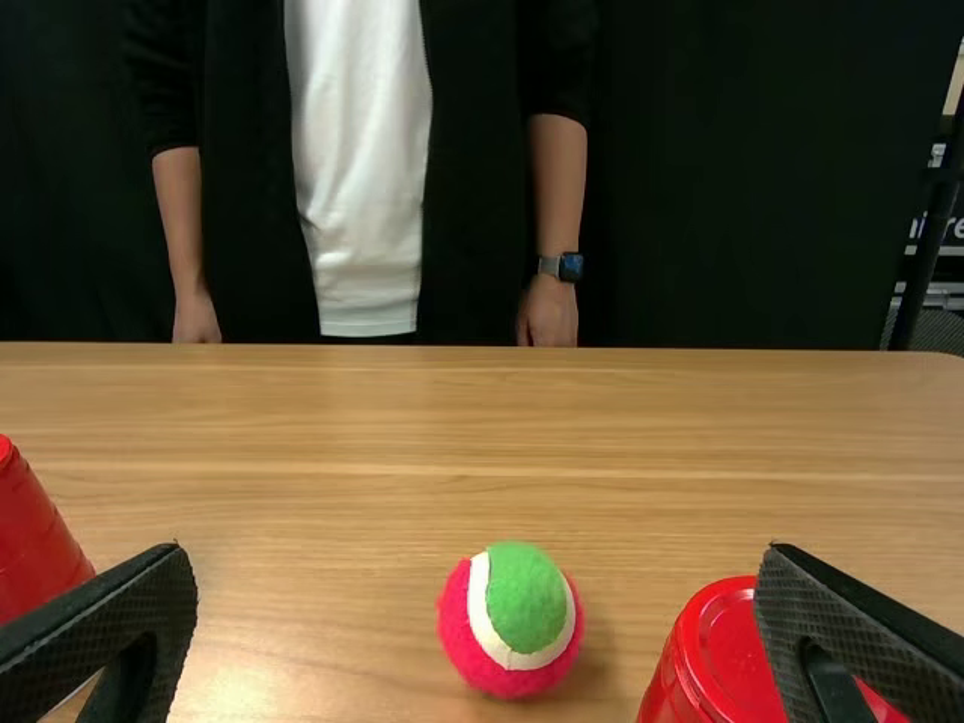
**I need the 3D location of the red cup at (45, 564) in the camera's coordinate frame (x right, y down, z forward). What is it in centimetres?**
(-19.6, 9.2, 26.5)

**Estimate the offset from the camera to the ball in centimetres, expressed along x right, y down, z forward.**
(1.6, 10.5, 24.4)

